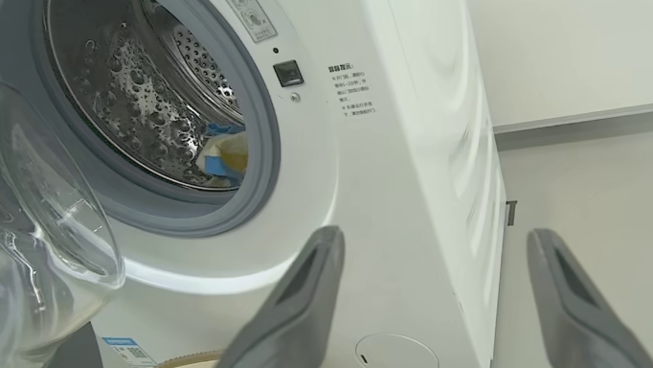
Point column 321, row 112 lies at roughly 40cm from the camera.
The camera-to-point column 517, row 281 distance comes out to 69cm.
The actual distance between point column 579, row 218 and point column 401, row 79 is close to 55cm.
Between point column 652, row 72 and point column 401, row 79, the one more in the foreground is point column 401, row 79.
